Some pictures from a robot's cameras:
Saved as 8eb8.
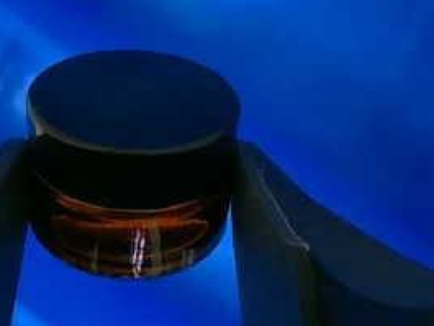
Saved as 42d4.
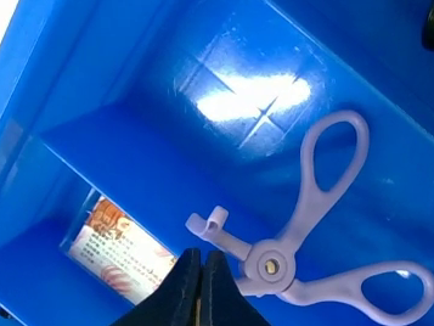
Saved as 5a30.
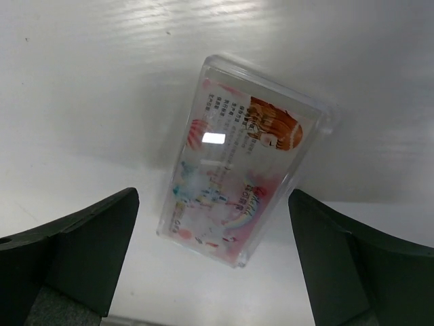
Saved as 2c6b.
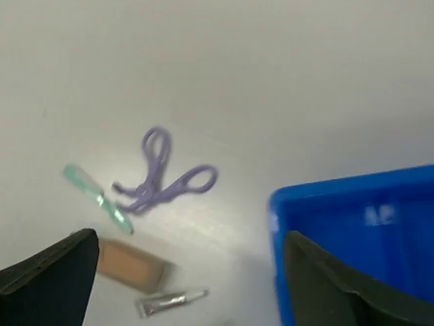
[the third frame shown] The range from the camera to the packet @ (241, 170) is 14.5 centimetres.
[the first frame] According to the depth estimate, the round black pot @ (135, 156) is 12.2 centimetres from the camera.
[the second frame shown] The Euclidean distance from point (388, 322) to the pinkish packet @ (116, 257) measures 12.7 centimetres.
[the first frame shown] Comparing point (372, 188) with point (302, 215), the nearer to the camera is point (302, 215).
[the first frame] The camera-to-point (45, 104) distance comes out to 13.2 centimetres.
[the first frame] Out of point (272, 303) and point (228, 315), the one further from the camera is point (228, 315).
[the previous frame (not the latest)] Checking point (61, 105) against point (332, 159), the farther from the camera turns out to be point (61, 105).
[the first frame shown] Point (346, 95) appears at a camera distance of 23.0 centimetres.
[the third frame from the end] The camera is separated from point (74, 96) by 17.2 centimetres.
